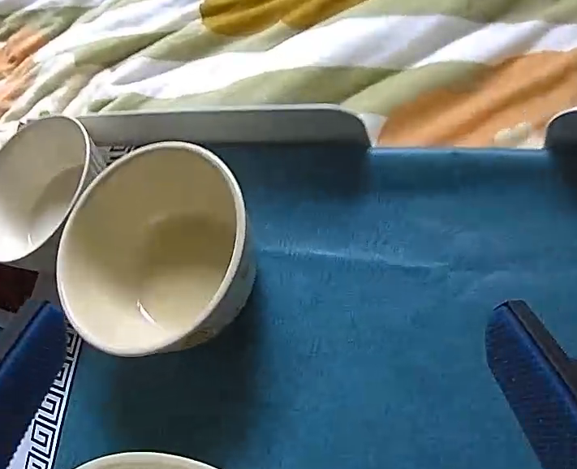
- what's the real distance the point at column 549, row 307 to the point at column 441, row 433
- They're about 8.1 centimetres apart.
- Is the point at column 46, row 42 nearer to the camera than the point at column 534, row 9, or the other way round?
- The point at column 534, row 9 is nearer the lens.
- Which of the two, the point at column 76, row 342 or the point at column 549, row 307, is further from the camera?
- Farther: the point at column 76, row 342
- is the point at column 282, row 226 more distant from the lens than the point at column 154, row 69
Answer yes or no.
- no
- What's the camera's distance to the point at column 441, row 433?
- Close to 22.0 centimetres.
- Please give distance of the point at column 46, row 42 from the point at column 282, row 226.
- I'd say 75.5 centimetres.
